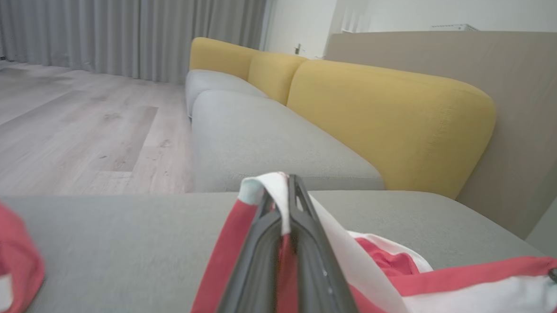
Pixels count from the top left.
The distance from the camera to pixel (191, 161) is 127 cm.
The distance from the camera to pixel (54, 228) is 26 cm.
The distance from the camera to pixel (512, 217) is 68 cm.
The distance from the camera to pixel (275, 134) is 80 cm.
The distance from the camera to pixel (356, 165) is 76 cm.
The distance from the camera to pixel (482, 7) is 103 cm.
